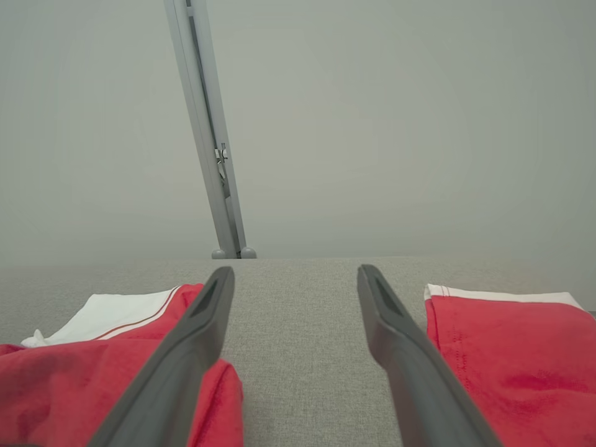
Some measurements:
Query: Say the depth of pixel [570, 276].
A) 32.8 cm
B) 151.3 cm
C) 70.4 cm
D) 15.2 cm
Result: C
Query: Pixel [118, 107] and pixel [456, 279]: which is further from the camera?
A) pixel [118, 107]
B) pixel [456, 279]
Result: A
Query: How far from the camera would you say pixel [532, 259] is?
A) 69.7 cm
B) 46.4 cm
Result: A
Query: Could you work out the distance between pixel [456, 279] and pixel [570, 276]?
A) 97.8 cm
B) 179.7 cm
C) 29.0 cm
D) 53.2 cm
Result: D
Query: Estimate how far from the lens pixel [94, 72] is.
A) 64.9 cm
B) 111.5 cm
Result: A
